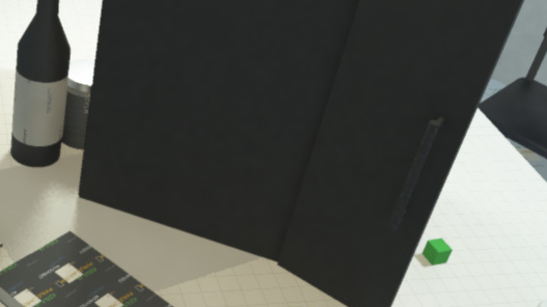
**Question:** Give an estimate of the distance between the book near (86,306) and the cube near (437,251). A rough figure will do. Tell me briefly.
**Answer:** Close to 533 mm.

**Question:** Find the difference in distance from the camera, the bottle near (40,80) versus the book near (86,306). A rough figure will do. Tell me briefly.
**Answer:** The bottle near (40,80) sits 151 mm further back.

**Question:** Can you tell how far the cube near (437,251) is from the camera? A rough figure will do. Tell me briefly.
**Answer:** Estimated at 1260 mm.

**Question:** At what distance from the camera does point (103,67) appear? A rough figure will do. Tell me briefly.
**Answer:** Approximately 1087 mm.

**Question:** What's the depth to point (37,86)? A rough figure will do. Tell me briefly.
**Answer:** 1162 mm from the camera.

